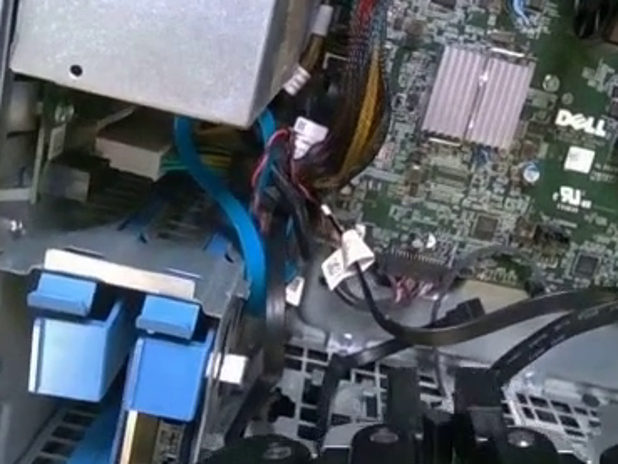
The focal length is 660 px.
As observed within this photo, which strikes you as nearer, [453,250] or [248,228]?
[248,228]

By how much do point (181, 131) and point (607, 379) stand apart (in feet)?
0.91

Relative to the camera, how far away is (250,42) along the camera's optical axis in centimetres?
16.5

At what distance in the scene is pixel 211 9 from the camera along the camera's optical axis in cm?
16.3

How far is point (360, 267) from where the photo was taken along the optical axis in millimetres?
328

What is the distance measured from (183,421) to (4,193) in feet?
0.29

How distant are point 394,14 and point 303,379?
0.18 metres

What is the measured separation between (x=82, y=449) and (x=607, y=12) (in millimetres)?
275

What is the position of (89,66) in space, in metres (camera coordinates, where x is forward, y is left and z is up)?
(0.170, 0.055, 0.042)

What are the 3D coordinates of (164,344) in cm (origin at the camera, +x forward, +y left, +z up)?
(20.6, 4.3, -3.3)

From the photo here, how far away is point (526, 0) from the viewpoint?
0.947 feet

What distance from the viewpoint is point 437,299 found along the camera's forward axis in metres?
0.34

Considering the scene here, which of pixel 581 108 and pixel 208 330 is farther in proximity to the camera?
pixel 581 108

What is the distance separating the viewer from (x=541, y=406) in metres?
0.36

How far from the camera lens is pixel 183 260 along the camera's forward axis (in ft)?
0.71

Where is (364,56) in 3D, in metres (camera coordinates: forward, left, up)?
(0.229, -0.019, 0.062)

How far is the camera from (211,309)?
0.20 meters

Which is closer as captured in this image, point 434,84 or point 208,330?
point 208,330

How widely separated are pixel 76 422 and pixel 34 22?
19.9 cm

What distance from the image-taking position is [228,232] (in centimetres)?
25.4

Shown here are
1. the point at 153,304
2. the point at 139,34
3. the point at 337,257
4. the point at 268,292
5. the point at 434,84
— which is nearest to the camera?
the point at 139,34

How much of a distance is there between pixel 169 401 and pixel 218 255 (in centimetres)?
5.0

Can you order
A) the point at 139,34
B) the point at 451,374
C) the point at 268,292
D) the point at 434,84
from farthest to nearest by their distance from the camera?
the point at 451,374 → the point at 434,84 → the point at 268,292 → the point at 139,34
